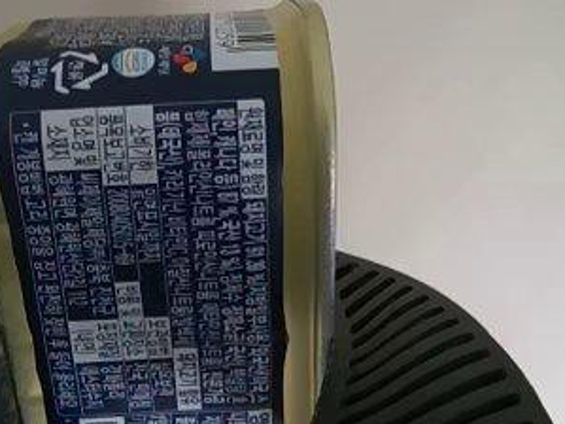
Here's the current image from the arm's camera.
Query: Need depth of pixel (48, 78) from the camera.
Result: 0.090 metres.
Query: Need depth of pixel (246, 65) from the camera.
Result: 0.091 metres.
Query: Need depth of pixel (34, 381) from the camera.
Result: 0.101 metres.
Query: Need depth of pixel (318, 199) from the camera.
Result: 0.096 metres.
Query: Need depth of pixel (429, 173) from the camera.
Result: 0.218 metres.
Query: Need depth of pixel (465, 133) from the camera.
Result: 0.218 metres.
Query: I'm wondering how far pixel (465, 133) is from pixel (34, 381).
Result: 0.153 metres.
